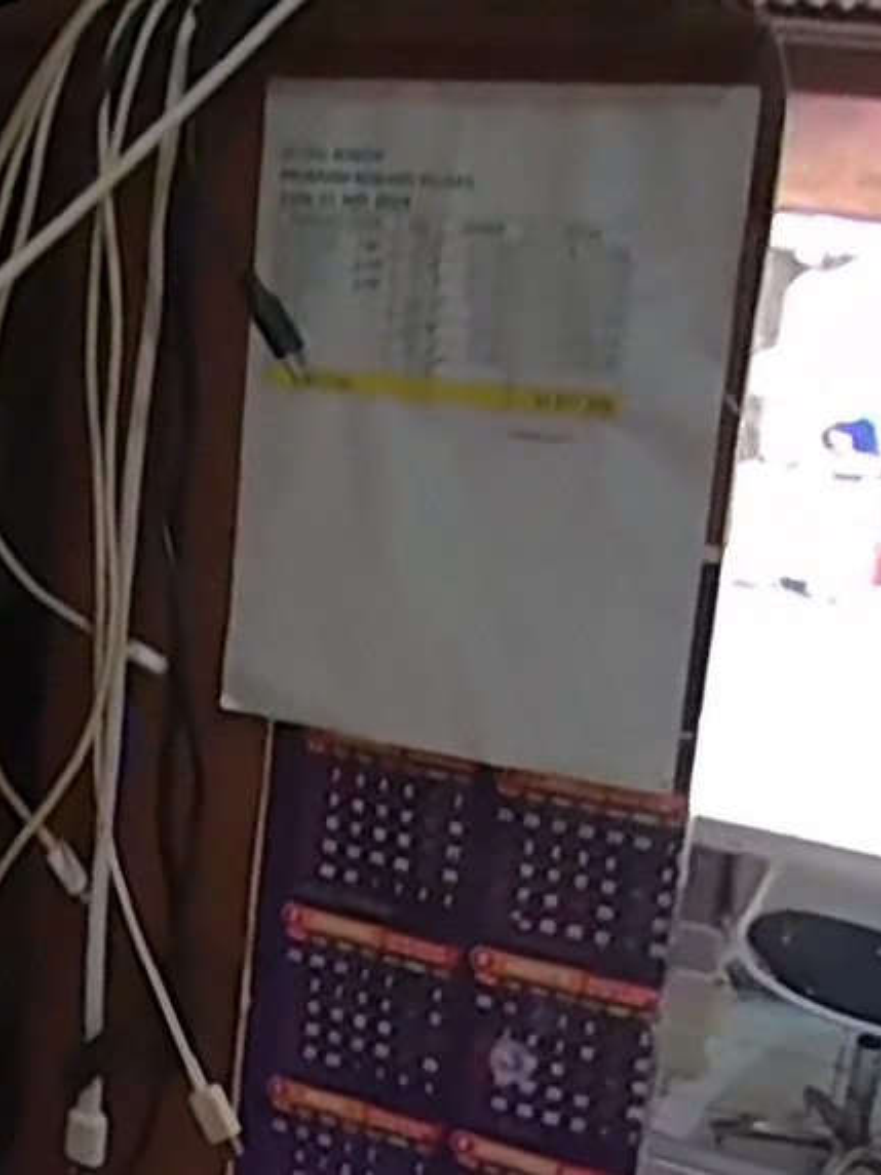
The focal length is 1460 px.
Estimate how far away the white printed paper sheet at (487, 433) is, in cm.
46.4
